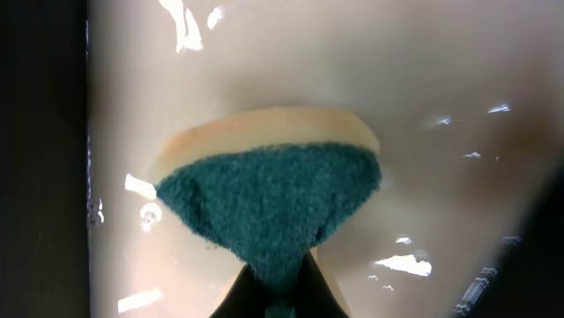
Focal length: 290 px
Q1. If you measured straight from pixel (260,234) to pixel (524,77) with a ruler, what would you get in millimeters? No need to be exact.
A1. 97 mm

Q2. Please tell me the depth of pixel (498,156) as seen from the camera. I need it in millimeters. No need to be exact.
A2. 101 mm

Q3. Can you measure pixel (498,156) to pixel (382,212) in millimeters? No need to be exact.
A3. 45 mm

